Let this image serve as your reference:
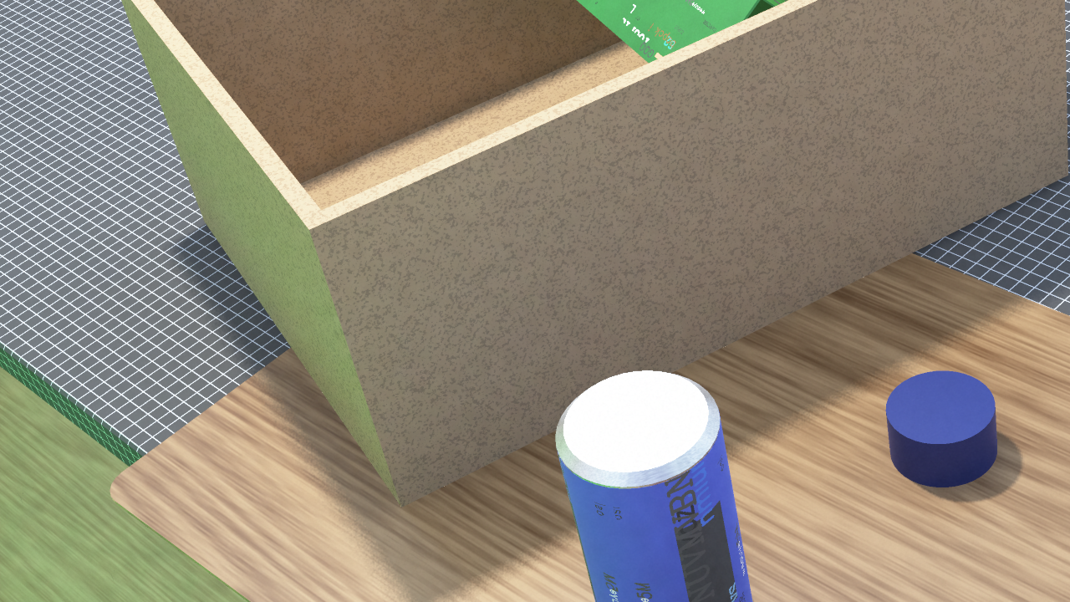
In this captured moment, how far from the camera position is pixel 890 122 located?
932 millimetres

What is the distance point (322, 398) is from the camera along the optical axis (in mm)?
986

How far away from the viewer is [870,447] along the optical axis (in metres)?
0.882

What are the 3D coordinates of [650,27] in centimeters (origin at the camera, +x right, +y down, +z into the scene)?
(5.7, -13.5, 93.2)

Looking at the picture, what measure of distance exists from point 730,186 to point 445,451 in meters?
0.186

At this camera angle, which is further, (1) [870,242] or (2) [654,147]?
(1) [870,242]

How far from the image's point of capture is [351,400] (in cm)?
90.9

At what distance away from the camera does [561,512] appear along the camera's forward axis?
34.96 inches

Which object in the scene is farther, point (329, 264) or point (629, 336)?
point (629, 336)

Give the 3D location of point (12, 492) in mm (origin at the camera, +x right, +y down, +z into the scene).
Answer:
(-559, 204, 2024)

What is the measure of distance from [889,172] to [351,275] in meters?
0.289

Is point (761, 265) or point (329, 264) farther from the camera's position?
point (761, 265)

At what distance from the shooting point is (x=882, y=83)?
0.916 meters

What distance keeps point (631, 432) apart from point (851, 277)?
272 mm

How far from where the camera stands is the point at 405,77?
3.734 feet

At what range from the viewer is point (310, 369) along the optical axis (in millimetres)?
994

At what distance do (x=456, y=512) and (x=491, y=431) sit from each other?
4.3 centimetres
